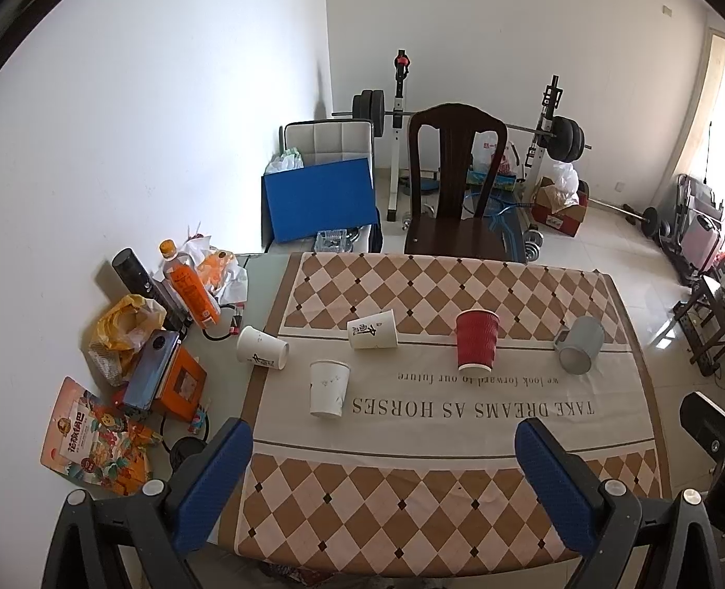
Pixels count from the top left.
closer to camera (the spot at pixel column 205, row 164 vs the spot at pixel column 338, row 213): the spot at pixel column 205, row 164
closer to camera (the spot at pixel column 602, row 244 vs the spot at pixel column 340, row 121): the spot at pixel column 340, row 121
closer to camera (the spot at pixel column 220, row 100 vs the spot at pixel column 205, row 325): the spot at pixel column 205, row 325
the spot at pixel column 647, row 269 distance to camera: 5.8 feet
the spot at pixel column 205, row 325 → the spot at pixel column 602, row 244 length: 8.5 feet
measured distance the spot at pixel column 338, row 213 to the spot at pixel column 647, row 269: 7.7 feet
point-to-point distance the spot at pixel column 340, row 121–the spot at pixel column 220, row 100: 2.0 feet
